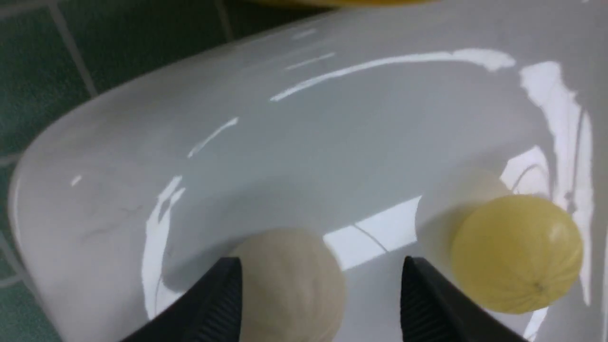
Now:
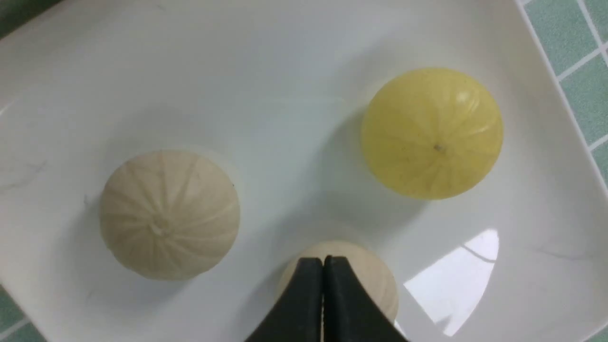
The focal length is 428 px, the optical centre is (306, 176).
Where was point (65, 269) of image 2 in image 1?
[131, 310]
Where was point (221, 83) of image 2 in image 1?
[365, 144]
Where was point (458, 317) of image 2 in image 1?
out of view
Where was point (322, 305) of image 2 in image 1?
on the gripper
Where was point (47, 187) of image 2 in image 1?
[139, 220]
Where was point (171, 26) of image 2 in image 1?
[341, 73]
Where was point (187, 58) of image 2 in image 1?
[342, 111]
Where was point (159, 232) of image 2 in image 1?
[302, 327]
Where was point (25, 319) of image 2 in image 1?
out of view
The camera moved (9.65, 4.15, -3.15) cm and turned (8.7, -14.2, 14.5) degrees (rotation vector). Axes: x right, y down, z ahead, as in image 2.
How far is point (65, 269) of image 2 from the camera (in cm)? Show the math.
In image 1: (131, 310)
Lens distortion: small
Corrected for the turn = (131, 310) rotated by (-8.7, 14.2, -14.5) degrees = (284, 402)
Disparity in x = 284 - 65 = 219 px
Pixels from centre = 284 - 306 = -22 px
Depth = (focal length * move right - pixels from centre * move ahead) / disparity = (428 * 9.65 - (-22) * (-3.15)) / 219 = (4130.2 - 69.3) / 219 = 4060.9 / 219 = 18.5 cm
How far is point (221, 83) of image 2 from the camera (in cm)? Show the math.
In image 1: (365, 144)
Lens distortion: small
Corrected for the turn = (365, 144) rotated by (-8.7, 14.2, -14.5) degrees = (476, 180)
Disparity in x = 476 - 221 = 255 px
Pixels from centre = 476 - 306 = 170 px
Depth = (focal length * move right - pixels from centre * move ahead) / disparity = (428 * 9.65 - 170 * (-3.15)) / 255 = (4130.2 - (-535.5)) / 255 = 4665.7 / 255 = 18.3 cm
